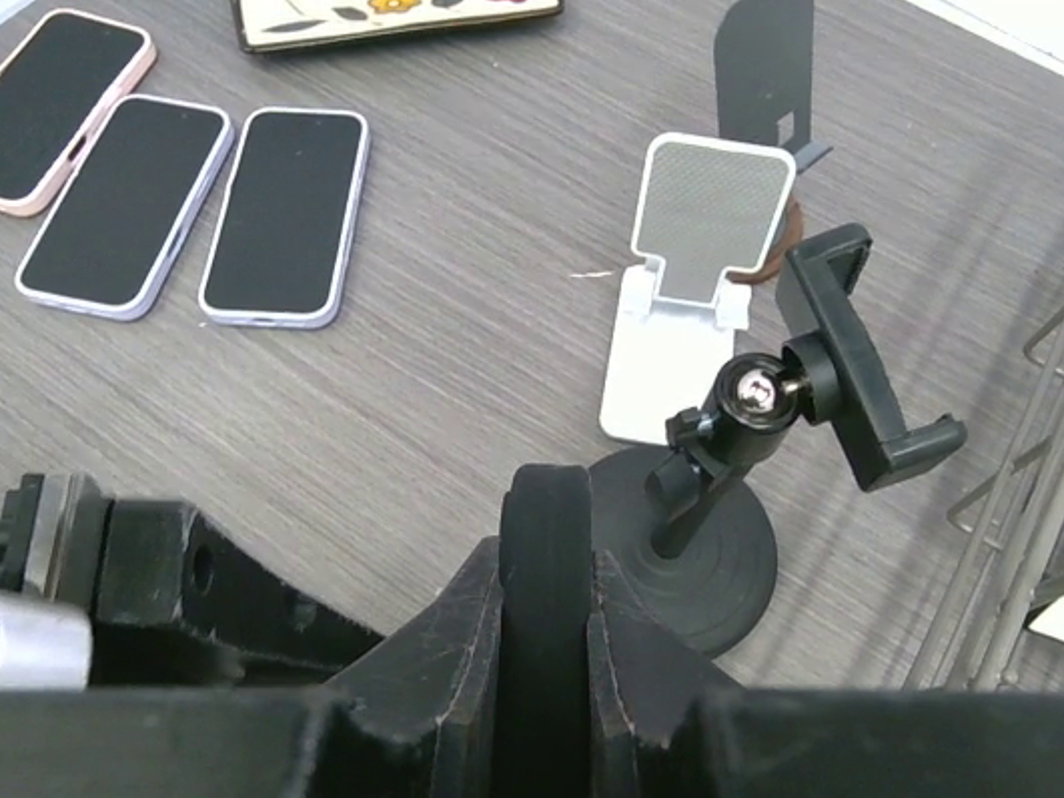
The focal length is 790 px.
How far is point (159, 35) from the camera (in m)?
0.509
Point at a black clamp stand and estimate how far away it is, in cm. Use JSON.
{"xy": [662, 544], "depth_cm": 36.4}
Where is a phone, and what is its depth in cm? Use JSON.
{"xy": [287, 219], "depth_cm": 44.7}
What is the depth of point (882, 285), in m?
0.457
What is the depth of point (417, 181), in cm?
47.3
